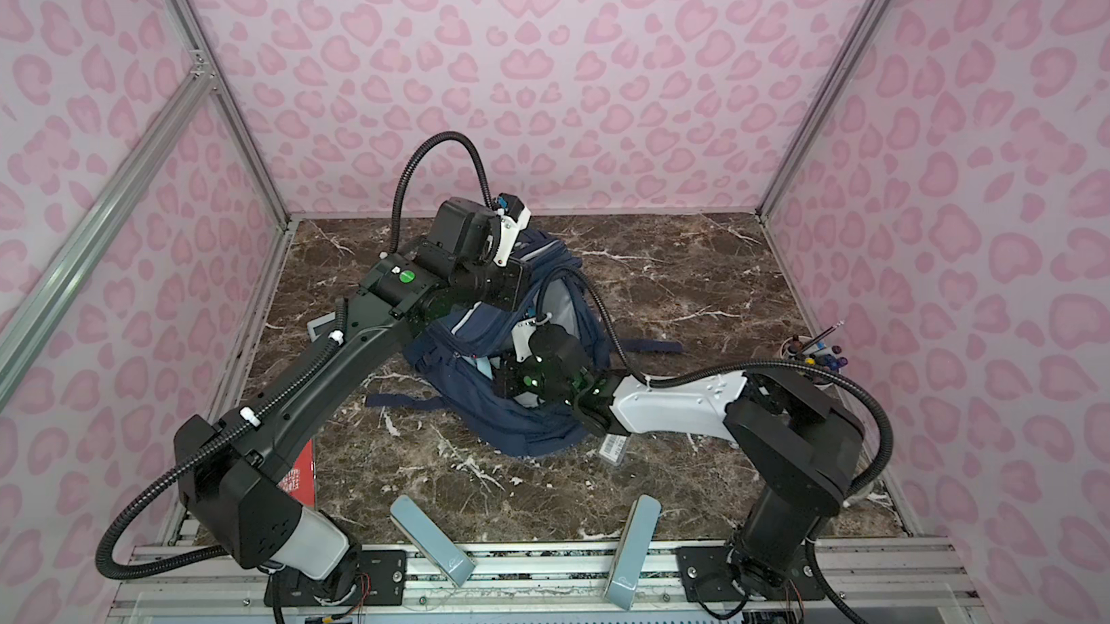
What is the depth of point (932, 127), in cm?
80.8
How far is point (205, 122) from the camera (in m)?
0.978
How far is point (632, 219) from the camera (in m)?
1.230
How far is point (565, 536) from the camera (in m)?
0.786
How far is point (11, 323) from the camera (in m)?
0.577
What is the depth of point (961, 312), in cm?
76.1
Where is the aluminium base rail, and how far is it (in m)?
(563, 592), 0.736 m
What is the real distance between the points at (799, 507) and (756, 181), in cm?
88.7
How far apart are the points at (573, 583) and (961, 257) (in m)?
0.759
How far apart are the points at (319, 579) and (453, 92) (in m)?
0.845
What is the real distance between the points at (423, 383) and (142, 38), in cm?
73.0
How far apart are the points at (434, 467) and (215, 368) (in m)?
0.496
